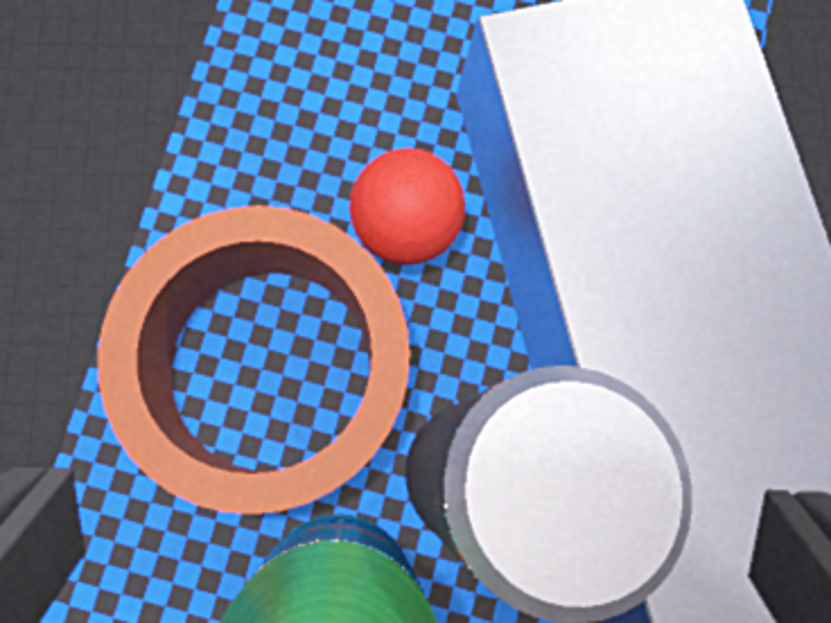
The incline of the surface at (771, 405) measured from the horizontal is 0°.
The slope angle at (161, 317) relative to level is 90°.
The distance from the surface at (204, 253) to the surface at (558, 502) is 5.8 inches.
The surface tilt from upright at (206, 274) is 0°.
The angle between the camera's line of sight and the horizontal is 79°.
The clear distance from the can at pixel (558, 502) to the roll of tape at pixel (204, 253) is 0.4 inches.
